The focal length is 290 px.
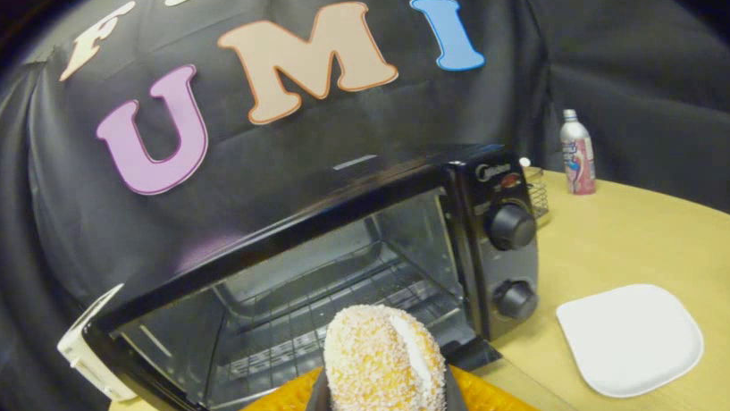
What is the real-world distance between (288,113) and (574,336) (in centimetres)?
66.0

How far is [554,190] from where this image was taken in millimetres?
589

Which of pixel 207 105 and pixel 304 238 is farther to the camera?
pixel 207 105

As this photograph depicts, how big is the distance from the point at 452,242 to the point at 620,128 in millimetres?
963

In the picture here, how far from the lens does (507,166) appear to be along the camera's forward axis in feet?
0.595

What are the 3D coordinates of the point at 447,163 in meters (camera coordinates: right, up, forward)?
(0.050, 0.031, 0.176)

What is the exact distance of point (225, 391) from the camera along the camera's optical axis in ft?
0.625

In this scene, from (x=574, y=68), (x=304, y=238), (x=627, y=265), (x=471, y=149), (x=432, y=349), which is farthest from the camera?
(x=574, y=68)

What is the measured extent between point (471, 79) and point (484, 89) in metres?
0.053

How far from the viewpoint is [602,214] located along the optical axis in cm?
41.1

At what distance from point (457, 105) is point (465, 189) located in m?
0.629

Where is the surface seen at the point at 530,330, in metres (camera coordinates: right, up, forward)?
(0.163, -0.135, 0.230)

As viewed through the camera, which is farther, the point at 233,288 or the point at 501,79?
the point at 501,79

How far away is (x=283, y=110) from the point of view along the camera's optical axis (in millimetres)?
599

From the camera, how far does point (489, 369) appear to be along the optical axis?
7.90 inches

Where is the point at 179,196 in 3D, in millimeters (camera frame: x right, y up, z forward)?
(-421, 45, 572)

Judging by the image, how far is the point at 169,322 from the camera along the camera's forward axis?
0.198m

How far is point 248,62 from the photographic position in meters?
0.550

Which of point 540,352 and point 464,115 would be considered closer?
point 540,352

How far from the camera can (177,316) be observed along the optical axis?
0.706 feet

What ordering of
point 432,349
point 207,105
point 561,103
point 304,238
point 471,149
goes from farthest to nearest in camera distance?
point 561,103 > point 207,105 > point 471,149 > point 304,238 > point 432,349

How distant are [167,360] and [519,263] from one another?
29.9 centimetres

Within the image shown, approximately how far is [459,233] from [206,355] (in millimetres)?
266
